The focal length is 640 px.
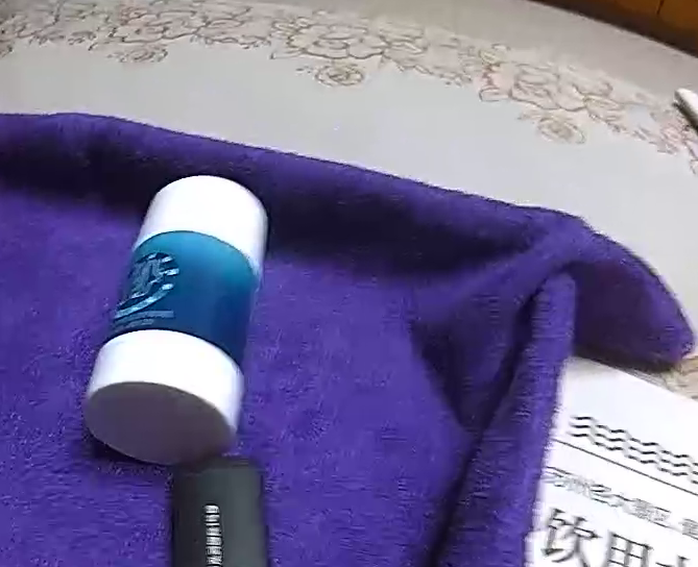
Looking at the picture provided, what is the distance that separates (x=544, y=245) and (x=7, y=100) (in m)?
0.28

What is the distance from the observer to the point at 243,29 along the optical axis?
0.36m

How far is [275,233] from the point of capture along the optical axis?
0.20m

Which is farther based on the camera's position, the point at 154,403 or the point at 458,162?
the point at 458,162

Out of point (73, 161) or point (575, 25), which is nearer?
point (73, 161)

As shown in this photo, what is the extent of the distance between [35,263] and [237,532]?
0.415 feet

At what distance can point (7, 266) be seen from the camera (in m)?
0.20

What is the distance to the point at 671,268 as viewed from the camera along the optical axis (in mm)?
234

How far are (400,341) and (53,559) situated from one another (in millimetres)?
111

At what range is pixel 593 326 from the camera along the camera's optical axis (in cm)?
18.2

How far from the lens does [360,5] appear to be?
5.144 ft

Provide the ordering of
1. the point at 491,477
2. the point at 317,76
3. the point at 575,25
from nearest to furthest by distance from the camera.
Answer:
1. the point at 491,477
2. the point at 317,76
3. the point at 575,25

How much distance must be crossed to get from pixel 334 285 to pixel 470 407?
5.8cm

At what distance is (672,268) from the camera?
0.23 metres

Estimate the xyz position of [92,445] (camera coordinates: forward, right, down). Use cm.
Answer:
(15.2, -6.6, 4.0)

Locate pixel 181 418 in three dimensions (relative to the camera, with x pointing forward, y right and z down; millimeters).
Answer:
(135, -37, 29)

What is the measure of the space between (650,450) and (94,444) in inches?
6.19

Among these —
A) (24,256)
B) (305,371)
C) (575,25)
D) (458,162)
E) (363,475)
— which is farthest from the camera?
(575,25)

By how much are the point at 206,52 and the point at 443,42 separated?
5.36 inches

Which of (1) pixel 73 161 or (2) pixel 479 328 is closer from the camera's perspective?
(2) pixel 479 328

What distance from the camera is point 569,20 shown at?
65.25 inches

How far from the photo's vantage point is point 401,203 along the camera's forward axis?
0.604 ft

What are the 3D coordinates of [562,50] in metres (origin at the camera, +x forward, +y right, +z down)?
(1.483, 0.541, -0.601)
